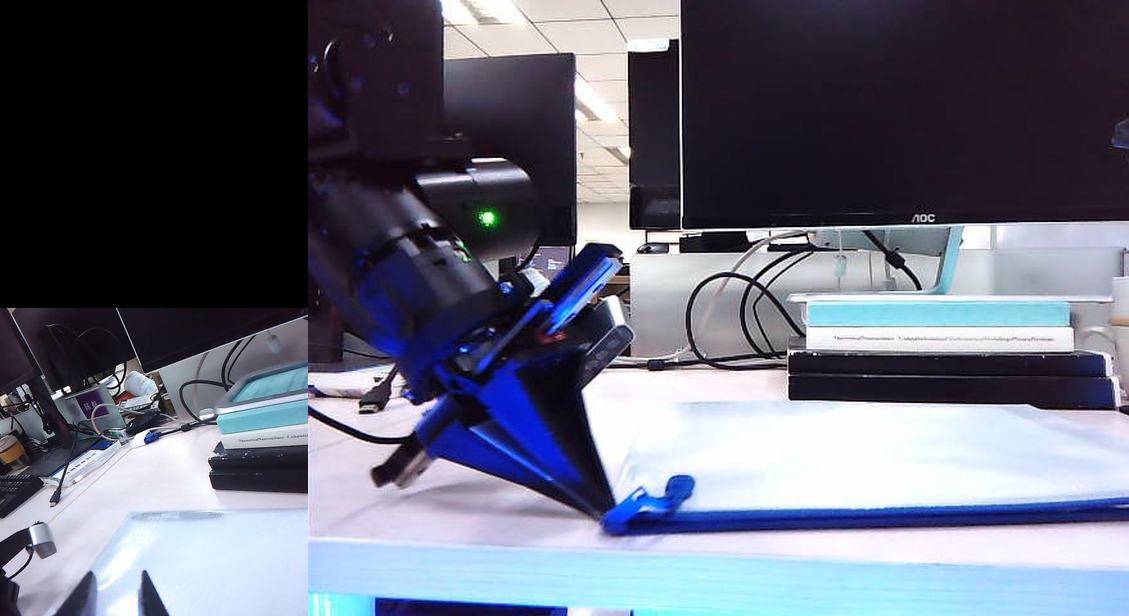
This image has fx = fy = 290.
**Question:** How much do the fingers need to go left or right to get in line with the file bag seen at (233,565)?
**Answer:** 0.095 meters to the right.

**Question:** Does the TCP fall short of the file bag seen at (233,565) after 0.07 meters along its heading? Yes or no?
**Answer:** Yes.

